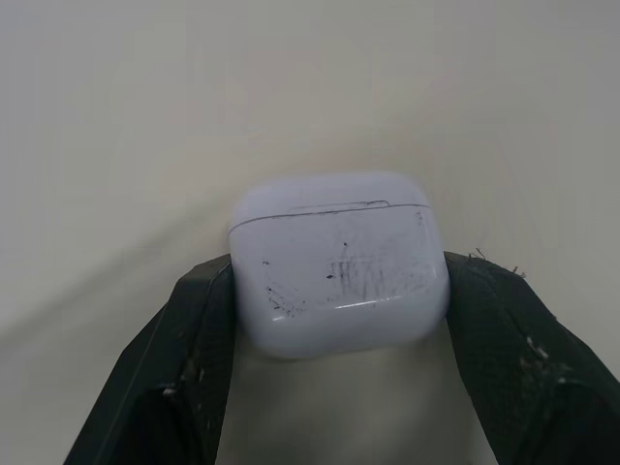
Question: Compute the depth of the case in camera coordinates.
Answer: 8 centimeters.

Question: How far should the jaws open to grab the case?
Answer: 5 centimeters.

